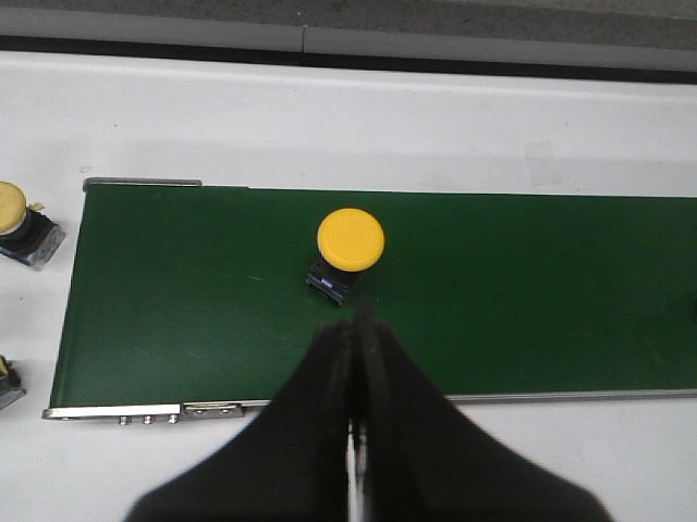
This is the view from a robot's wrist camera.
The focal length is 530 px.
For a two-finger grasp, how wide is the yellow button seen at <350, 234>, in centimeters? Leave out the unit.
3.8
